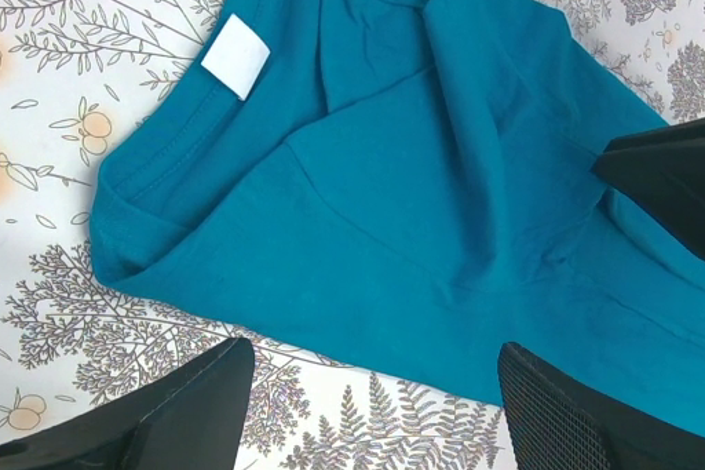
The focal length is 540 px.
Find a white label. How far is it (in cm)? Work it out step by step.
Pixel: (236, 58)
Endpoints: (222, 80), (254, 33)
Size in pixels = sqrt((254 - 222)^2 + (80 - 33)^2) = 57 px
True size: about 2.5 cm
Depth = focal length * true size / size in pixels = 540 * 2.5 / 57 = 23.7 cm
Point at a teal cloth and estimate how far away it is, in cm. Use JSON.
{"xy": [401, 214], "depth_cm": 28.2}
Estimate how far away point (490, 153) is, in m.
0.286
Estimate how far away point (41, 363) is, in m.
0.215
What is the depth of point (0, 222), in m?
0.200
